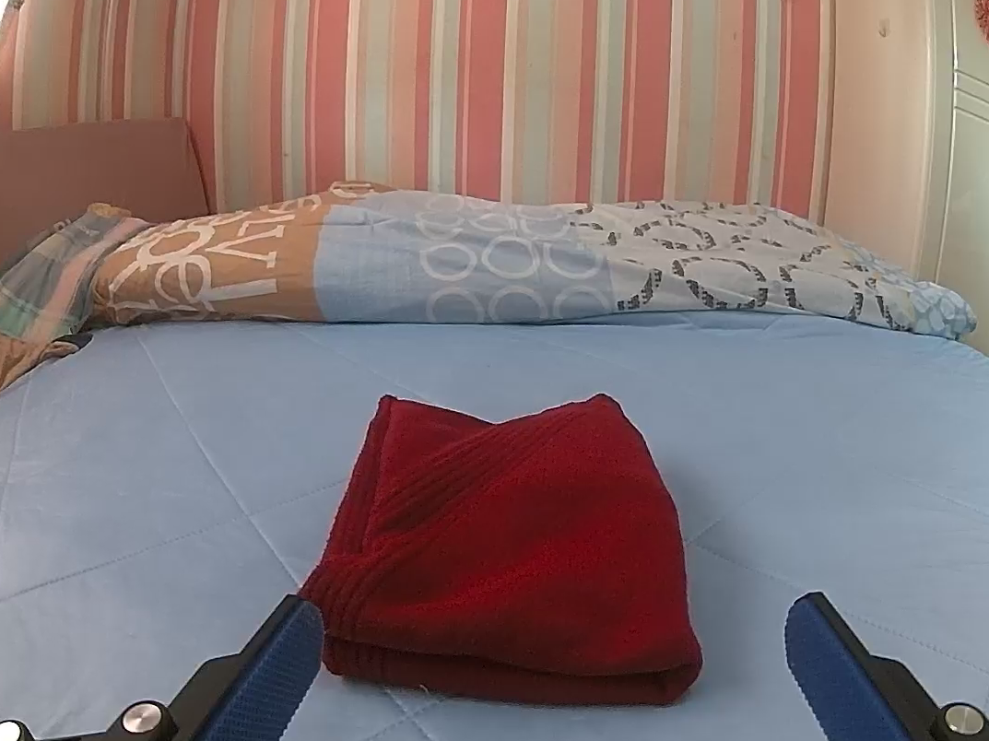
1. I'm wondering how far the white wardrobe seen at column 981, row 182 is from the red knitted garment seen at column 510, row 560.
158.0 centimetres.
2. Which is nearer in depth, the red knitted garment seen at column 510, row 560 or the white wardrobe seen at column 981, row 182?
The red knitted garment.
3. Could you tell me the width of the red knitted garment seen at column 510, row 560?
21.3 centimetres.
